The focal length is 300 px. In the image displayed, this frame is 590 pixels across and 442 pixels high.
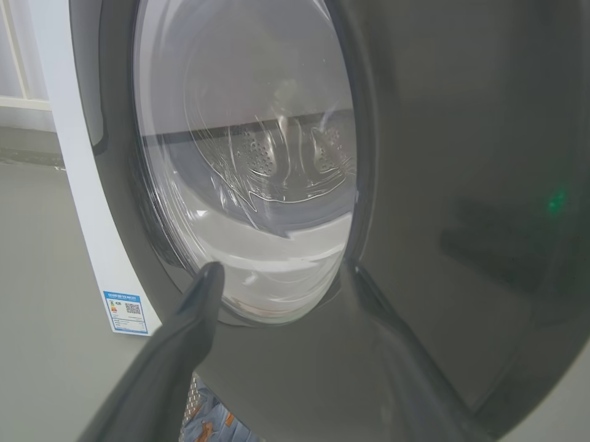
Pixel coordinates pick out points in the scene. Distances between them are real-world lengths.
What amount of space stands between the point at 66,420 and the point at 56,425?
0.049 ft

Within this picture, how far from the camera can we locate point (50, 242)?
31.93 inches

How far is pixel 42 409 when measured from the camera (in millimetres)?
474

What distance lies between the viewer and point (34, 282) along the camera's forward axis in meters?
0.69

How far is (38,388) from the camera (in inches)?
19.60

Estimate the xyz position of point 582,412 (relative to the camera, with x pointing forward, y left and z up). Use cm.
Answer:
(56.9, -55.8, -37.4)

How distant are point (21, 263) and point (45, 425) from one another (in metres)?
0.47

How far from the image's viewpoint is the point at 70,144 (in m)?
0.39

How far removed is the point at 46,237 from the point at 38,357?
417 mm

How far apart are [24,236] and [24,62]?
541 mm

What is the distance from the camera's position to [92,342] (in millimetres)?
584

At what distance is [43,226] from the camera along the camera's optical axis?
0.87 metres

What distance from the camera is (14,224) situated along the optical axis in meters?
0.86

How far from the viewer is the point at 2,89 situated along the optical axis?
0.92 metres

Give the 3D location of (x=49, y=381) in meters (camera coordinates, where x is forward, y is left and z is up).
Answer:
(0.511, 0.431, -0.283)

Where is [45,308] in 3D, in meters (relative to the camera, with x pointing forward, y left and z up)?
(0.636, 0.542, -0.191)
